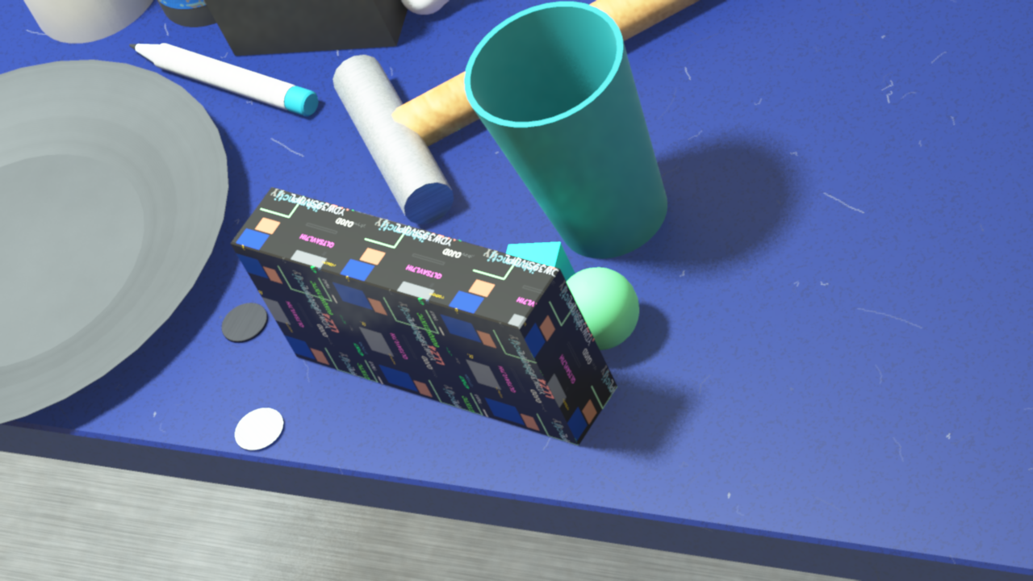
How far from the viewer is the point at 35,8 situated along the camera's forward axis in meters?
2.092

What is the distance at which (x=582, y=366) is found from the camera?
178.7cm

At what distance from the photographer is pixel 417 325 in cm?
179.2

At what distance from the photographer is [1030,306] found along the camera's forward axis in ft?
5.800

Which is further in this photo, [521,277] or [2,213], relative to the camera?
[2,213]

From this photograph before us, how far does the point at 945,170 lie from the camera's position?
6.030ft

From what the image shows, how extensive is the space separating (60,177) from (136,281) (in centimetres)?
10.3

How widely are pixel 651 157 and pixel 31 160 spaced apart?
1.252 ft

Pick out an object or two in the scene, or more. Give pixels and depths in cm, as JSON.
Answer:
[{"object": "marker", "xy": [231, 77], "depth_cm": 202.5}]

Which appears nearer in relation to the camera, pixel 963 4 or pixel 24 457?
pixel 963 4

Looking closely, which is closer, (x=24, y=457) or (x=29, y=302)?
(x=29, y=302)

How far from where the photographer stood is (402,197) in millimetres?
1914

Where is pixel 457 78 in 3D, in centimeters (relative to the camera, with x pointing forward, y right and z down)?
(195.1, -3.0, -10.9)

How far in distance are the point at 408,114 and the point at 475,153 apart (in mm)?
40

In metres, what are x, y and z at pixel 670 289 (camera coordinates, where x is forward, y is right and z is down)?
(1.847, 0.075, -0.001)

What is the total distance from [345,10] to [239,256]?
0.705 ft

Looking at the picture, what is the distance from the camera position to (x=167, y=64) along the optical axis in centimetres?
205.2

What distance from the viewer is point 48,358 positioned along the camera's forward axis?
6.377ft
